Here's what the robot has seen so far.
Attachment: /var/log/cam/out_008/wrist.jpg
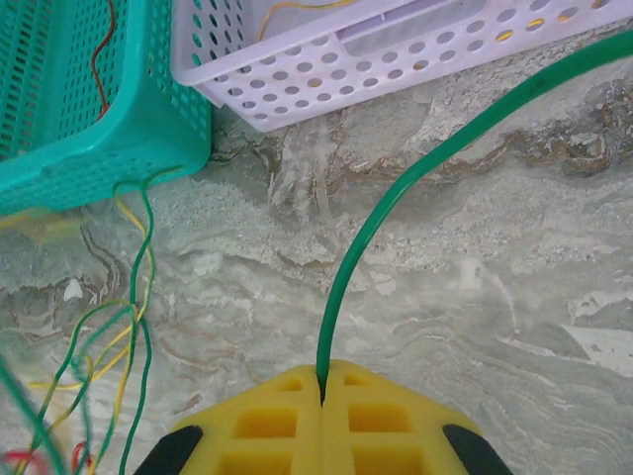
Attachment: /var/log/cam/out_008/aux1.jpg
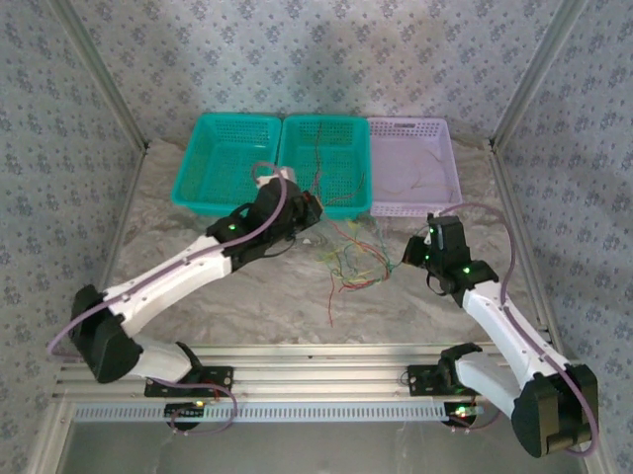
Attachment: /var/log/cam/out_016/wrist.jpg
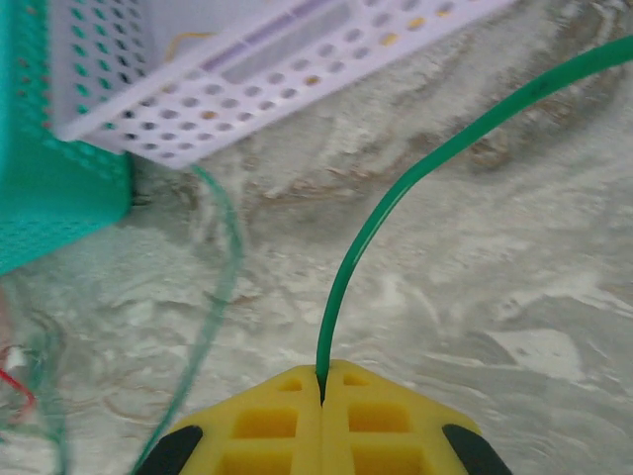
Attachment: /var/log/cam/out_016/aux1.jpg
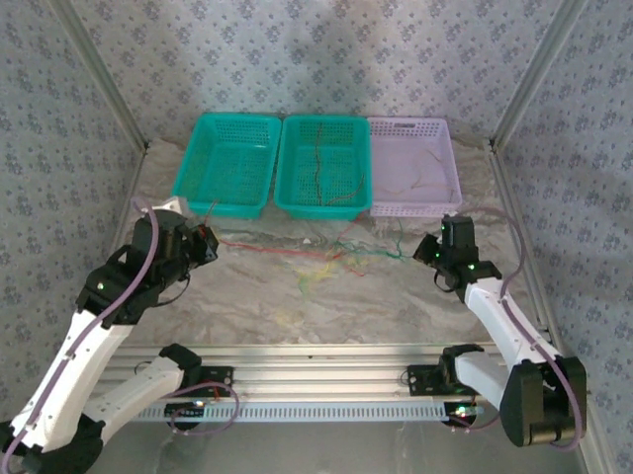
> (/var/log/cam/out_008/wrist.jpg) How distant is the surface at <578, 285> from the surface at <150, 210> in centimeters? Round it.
29
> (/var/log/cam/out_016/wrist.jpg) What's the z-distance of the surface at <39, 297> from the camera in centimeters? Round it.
30
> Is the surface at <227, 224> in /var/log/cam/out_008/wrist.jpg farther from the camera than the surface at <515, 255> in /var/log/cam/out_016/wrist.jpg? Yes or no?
yes
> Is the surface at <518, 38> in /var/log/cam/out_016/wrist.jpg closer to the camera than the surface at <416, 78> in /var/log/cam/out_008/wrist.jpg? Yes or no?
yes
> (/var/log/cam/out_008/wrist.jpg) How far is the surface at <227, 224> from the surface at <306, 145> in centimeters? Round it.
8
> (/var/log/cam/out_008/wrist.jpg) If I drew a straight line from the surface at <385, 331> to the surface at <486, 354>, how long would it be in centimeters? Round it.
5
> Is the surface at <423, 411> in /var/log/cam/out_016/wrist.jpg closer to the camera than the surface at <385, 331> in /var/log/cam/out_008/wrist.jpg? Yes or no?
yes
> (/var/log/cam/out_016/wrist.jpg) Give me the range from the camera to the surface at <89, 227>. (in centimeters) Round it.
27
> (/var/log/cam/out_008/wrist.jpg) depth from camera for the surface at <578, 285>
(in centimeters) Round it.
18
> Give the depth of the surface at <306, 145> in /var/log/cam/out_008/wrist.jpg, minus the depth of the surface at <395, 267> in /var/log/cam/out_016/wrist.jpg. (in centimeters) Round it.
7
